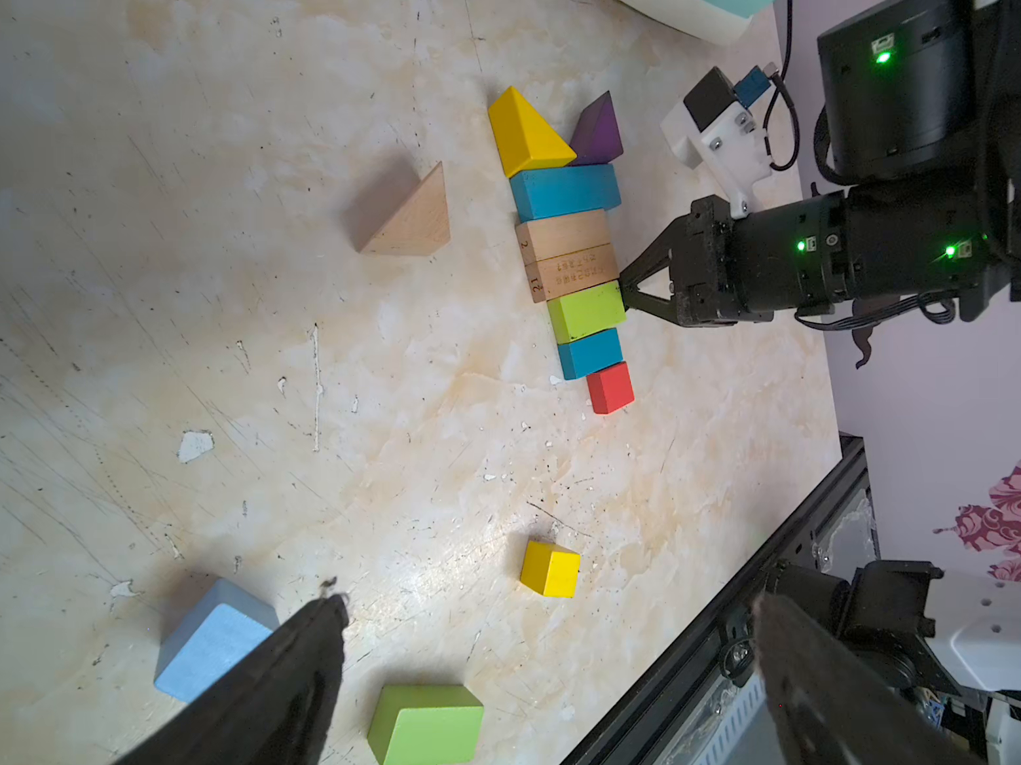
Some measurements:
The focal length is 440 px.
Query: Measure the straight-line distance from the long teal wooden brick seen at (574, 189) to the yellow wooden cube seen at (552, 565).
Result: 0.233 m
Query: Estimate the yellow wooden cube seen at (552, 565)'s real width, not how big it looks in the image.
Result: 0.034 m
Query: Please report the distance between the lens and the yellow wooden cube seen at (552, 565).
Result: 0.268 m
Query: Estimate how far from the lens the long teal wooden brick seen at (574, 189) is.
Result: 0.305 m
